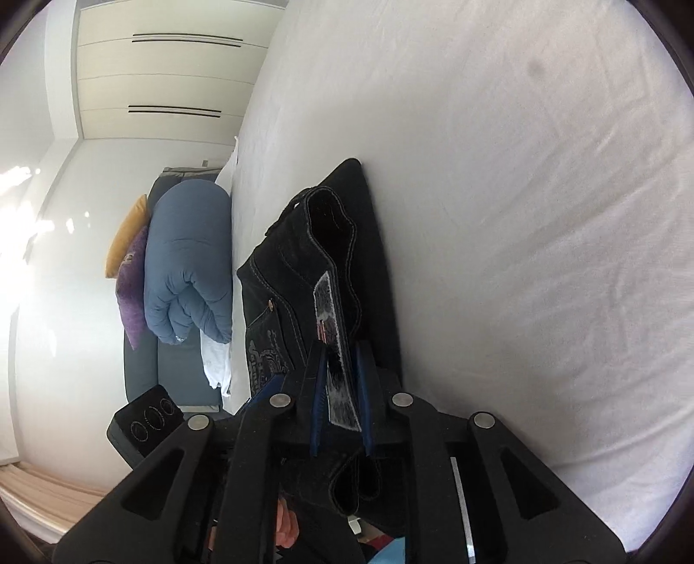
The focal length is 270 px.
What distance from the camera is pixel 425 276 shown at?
109 millimetres

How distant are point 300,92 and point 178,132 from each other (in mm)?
2778

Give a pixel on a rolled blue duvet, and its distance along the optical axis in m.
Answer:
(187, 260), 0.806 m

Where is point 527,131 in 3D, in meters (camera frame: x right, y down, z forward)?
(0.060, -0.047, 0.060)

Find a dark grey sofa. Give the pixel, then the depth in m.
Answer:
(143, 360), 1.325 m

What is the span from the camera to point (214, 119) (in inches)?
84.38

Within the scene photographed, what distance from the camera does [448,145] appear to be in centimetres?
9.5

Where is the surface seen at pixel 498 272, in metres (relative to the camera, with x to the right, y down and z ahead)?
(0.051, -0.002, 0.076)

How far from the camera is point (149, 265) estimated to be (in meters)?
0.859

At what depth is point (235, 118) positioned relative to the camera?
2.200 metres

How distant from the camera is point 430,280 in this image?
106 millimetres

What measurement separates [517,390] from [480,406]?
0.017m

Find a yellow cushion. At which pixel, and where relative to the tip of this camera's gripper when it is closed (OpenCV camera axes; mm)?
[126,234], offset (-968, -240, 796)

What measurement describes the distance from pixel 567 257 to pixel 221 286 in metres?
0.955

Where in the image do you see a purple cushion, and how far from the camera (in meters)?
(132, 286), 0.844 meters

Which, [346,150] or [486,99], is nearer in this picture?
[486,99]

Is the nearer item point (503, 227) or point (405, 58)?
point (503, 227)

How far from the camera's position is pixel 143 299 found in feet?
2.931

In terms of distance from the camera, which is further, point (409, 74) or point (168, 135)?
point (168, 135)

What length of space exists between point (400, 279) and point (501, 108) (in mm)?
87

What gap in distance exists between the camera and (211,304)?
35.03 inches
